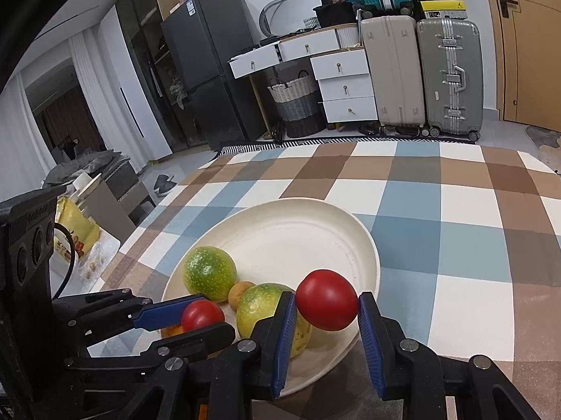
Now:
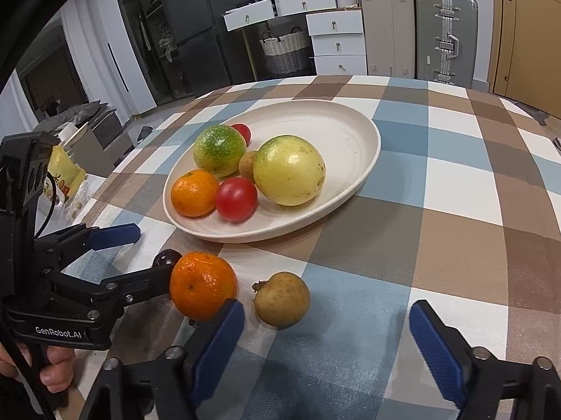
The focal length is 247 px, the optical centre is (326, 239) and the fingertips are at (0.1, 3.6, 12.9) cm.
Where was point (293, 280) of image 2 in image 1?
out of view
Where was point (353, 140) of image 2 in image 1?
[352, 259]
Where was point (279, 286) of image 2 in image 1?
out of view
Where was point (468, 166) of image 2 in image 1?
[484, 279]
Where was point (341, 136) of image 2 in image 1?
[338, 254]
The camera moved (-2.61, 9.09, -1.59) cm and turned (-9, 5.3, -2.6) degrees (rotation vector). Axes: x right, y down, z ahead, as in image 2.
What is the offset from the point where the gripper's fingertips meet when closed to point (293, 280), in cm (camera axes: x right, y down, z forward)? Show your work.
Same point in image 1: out of view, so can't triangulate
Depth by eye ≈ 14.6 cm
Right of the camera = (x - centre x) × depth / focal length = (293 - 326) × 14.6 / 247 = -2.0 cm
Down from the camera = (y - centre y) × depth / focal length = (280 - 239) × 14.6 / 247 = 2.4 cm
Offset = (right, down, depth) - fingertips = (-2.0, 2.4, 14.6) - (0.1, 3.6, 12.9) = (-2.1, -1.2, 1.7) cm
Would closing now pinch that exact spot? no
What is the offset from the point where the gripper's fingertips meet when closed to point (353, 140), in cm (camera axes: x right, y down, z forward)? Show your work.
Same point in image 1: (352, 259)
Lens distortion: too large to triangulate
Depth by eye ≈ 26.0 cm
Right of the camera ≈ 3.0 cm
Down from the camera ≈ -11.1 cm
Offset = (right, down, depth) - fingertips = (3.0, -11.1, 26.0) - (0.1, 3.6, 12.9) = (2.9, -14.7, 13.1) cm
Would closing now pinch that exact spot? no
